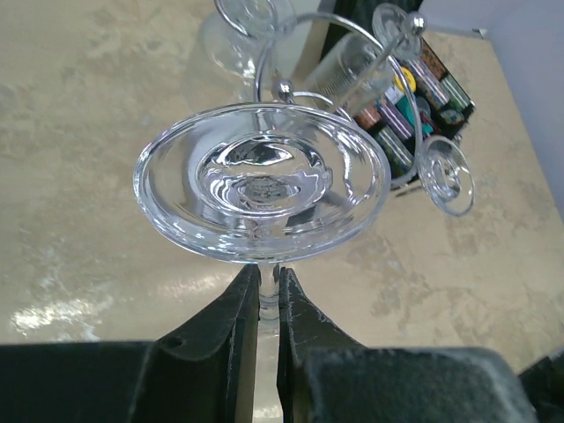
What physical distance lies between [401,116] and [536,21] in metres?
0.535

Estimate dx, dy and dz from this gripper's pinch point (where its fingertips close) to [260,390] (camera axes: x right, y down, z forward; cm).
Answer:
(0.4, 0.1, -9.8)

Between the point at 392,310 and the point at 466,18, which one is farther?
the point at 466,18

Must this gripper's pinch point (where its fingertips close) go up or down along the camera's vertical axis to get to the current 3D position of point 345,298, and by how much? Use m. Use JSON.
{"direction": "down", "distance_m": 0.094}

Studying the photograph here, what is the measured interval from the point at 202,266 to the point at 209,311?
327mm

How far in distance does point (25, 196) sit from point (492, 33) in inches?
41.61

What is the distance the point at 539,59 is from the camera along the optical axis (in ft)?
2.597

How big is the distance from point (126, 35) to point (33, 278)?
31.8 centimetres

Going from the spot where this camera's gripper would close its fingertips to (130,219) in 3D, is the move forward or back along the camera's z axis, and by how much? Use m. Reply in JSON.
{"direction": "forward", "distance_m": 0.239}

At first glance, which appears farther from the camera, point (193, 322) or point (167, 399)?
point (193, 322)

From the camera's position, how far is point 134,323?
1.189ft

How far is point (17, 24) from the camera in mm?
390

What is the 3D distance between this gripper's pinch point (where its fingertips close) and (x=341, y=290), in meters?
0.354

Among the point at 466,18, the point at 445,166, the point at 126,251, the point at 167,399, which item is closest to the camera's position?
the point at 167,399

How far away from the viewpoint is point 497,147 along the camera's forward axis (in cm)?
74.5

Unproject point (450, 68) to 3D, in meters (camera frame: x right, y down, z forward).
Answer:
(0.358, -0.321, 0.748)

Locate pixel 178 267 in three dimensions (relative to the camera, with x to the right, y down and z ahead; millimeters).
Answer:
(-126, 61, 397)

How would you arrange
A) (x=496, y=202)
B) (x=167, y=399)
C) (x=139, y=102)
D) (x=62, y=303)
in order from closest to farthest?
(x=167, y=399), (x=62, y=303), (x=139, y=102), (x=496, y=202)

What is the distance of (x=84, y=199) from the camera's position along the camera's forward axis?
14.66 inches

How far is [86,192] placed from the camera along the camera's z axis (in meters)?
0.375

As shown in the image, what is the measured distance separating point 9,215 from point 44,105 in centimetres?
12.9

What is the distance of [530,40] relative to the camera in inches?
31.74

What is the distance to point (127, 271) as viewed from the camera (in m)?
0.372

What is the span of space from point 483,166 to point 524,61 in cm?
34.0

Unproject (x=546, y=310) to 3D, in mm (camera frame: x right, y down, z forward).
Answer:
(513, 191, 672)

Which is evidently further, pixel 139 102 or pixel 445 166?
pixel 139 102

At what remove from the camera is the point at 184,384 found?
3.6cm
